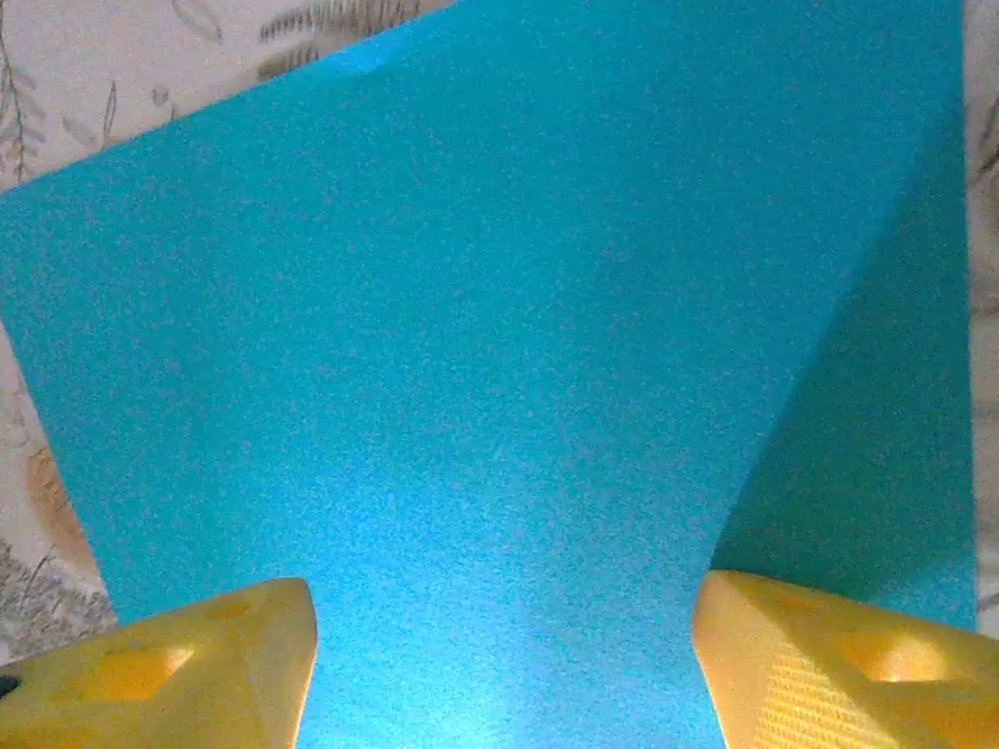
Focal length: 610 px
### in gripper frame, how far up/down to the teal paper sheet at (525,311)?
0.042 m up

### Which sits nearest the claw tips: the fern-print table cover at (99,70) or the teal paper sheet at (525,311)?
the teal paper sheet

